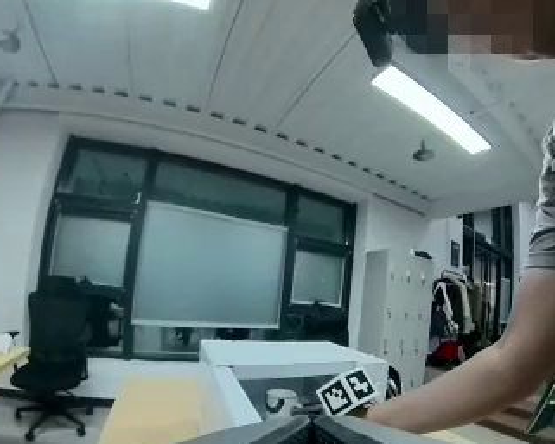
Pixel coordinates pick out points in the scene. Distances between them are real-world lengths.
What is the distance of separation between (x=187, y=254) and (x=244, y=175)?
3.946ft

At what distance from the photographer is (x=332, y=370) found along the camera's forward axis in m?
0.55

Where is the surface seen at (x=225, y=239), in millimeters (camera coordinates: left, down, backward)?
(605, 190, -3055)

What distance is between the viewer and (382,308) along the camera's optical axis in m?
2.73

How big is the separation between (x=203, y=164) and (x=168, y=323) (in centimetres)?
186.2

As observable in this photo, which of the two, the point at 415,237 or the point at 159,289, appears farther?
the point at 415,237

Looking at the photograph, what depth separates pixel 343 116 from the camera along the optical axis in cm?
254.7

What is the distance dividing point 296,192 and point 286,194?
14.3 centimetres

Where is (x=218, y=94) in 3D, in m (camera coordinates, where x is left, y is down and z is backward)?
(0.563, -1.223, -2.477)

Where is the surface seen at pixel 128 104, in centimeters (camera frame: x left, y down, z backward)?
(148.7, -123.0, -251.0)

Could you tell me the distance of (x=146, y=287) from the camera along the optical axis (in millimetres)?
2593

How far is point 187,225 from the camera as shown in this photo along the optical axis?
292.8cm

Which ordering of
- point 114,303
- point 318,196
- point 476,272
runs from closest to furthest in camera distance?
point 114,303, point 318,196, point 476,272

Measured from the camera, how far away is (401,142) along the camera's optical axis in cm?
272.2

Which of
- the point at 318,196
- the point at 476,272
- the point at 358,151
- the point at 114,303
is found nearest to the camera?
the point at 114,303

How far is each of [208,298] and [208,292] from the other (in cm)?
5.8

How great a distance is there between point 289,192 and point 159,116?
1.78 metres

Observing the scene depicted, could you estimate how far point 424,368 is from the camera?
2.84m

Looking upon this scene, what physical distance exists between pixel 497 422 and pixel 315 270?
2.82 meters

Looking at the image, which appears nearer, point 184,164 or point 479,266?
point 184,164

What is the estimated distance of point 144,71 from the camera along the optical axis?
219.2cm

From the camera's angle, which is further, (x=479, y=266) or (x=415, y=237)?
(x=479, y=266)

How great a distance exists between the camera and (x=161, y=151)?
9.700 feet
